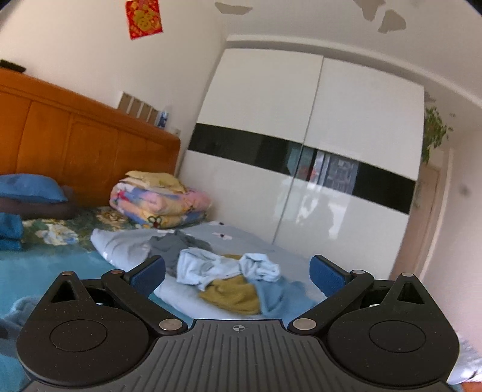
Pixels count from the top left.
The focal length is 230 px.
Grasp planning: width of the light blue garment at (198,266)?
16.3 centimetres
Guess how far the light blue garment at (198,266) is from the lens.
67.4 centimetres
